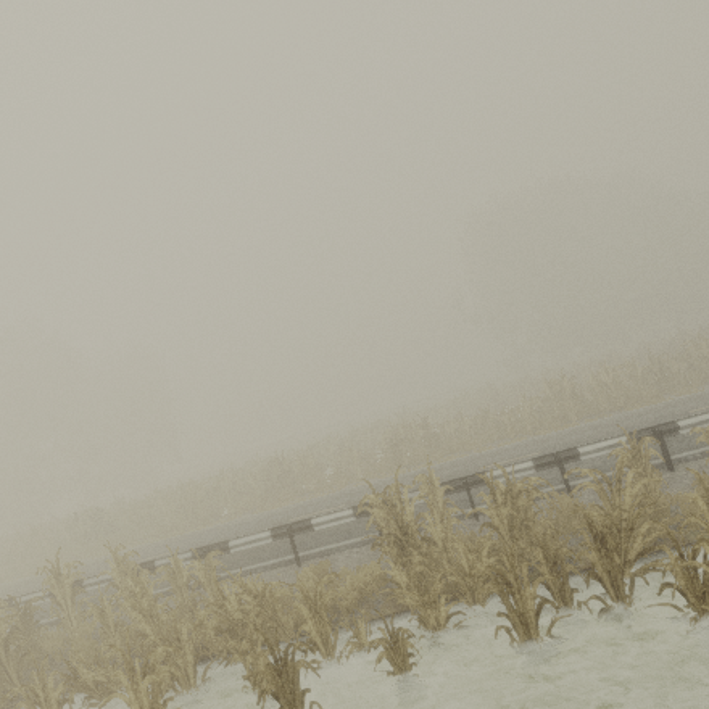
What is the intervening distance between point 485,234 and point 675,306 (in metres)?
17.0

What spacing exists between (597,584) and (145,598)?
7120mm

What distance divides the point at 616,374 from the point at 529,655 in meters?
16.9

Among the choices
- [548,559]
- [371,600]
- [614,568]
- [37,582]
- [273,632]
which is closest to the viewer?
[614,568]

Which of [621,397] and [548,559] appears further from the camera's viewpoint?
[621,397]

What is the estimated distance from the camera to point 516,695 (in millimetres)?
6359

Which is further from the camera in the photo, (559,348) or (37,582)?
(559,348)

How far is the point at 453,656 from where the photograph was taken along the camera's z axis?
24.4 feet

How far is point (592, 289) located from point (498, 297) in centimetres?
792

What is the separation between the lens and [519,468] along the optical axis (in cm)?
1147

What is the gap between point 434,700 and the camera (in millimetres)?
6623

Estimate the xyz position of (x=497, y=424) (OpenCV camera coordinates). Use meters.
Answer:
(6.15, 3.24, 23.48)

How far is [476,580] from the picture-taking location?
7437 millimetres

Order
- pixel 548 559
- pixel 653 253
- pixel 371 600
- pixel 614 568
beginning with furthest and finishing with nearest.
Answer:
pixel 653 253 → pixel 371 600 → pixel 548 559 → pixel 614 568

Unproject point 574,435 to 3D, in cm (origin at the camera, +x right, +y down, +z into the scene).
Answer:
(661, 259, 1649)

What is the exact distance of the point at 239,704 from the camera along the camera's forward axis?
7.47 metres

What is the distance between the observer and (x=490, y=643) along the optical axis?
7.46 m

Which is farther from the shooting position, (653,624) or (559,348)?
(559,348)

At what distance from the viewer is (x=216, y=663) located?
8.07 meters
